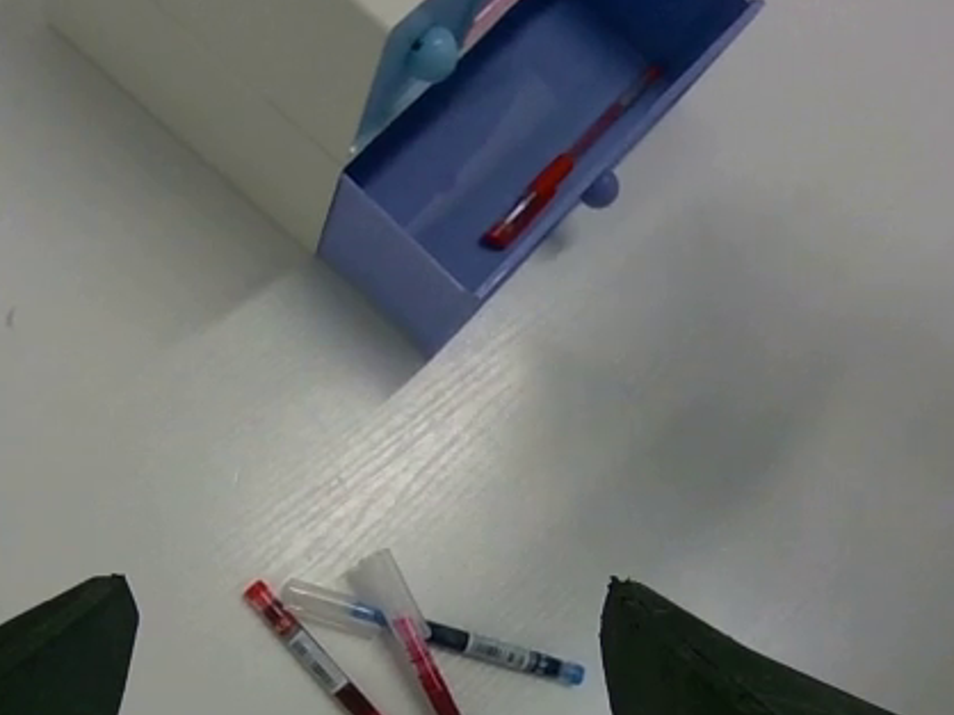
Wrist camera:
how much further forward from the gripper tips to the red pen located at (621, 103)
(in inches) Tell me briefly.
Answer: Looks like 15.2 in.
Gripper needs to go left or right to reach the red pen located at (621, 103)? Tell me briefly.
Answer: For the red pen located at (621, 103), it's right.
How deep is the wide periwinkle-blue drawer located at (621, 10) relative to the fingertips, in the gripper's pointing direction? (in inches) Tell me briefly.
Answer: Approximately 16.5 in.
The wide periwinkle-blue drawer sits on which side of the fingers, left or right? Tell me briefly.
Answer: The answer is right.
